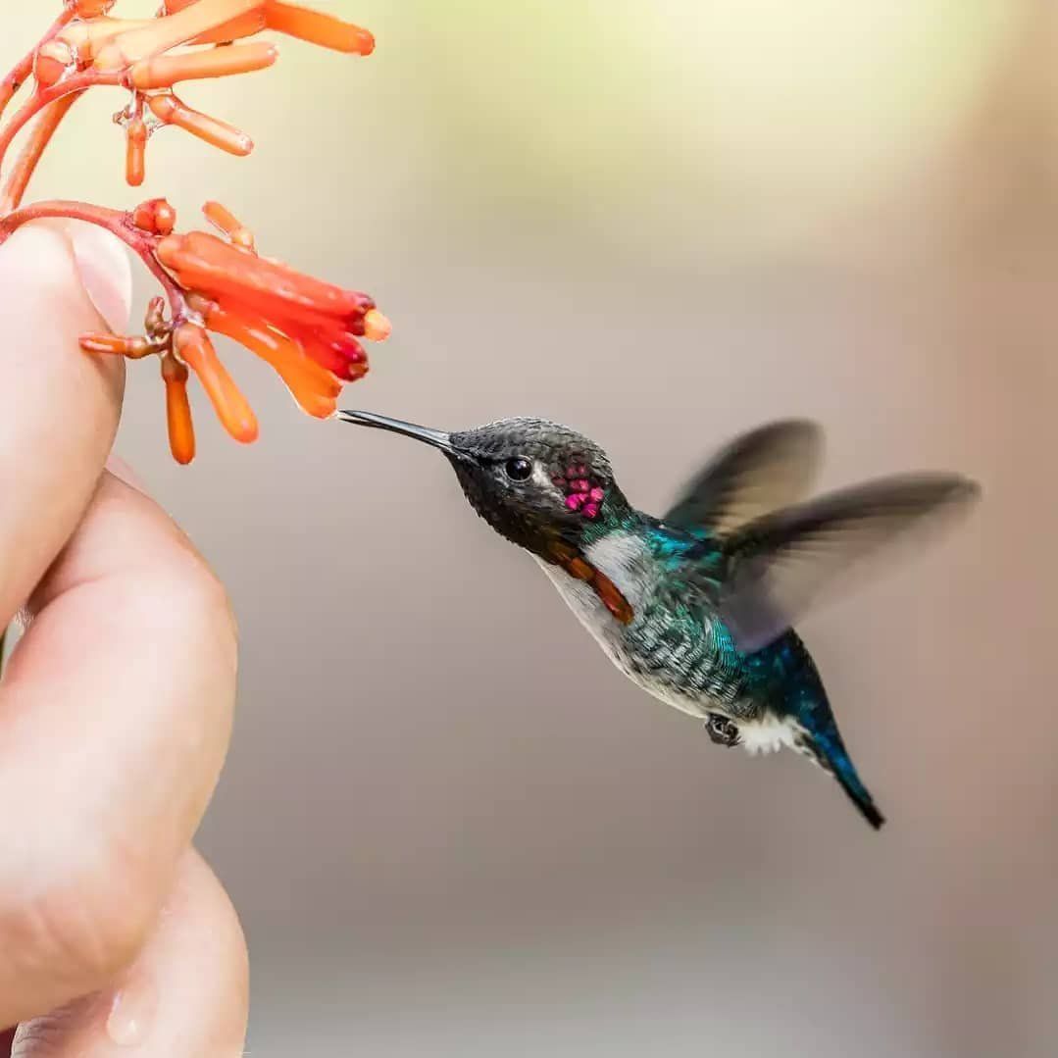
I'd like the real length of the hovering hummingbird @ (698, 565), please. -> 2.1 in
